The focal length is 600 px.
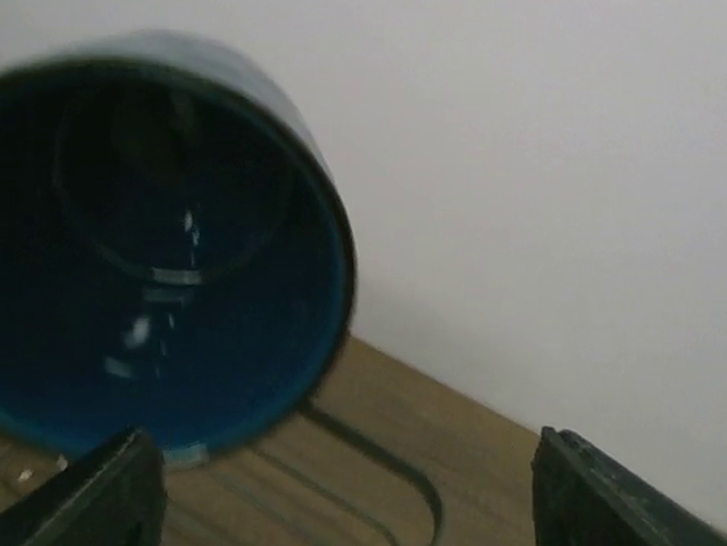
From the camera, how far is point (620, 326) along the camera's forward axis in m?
0.424

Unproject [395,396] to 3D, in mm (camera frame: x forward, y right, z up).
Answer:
(470, 24, -95)

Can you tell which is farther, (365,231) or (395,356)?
(395,356)

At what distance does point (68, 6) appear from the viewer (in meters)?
0.498

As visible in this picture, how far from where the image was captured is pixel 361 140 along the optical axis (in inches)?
17.42

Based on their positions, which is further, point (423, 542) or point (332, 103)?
point (332, 103)

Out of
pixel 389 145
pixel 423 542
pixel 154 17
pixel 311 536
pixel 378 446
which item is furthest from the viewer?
pixel 154 17

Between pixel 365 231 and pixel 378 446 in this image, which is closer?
pixel 378 446

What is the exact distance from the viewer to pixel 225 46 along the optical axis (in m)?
0.454

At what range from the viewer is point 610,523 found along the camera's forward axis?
0.072 meters

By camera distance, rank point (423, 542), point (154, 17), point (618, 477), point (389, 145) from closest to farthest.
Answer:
point (618, 477)
point (423, 542)
point (389, 145)
point (154, 17)

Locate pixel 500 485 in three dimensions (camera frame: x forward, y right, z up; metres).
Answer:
(0.425, 0.094, -0.147)

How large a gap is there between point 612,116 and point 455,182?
0.359ft

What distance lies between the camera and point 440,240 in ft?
1.479

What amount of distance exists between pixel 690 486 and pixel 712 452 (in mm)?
34

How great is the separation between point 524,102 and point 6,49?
1.585 feet

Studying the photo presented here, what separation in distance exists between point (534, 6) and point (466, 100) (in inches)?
2.76

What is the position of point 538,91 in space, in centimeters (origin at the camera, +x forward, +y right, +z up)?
(38.2, 11.1, 11.6)

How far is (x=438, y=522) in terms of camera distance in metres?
0.372

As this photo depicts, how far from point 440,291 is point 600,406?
0.474ft

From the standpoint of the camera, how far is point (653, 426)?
44.4cm

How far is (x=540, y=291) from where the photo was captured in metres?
0.436

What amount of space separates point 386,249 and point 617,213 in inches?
6.60
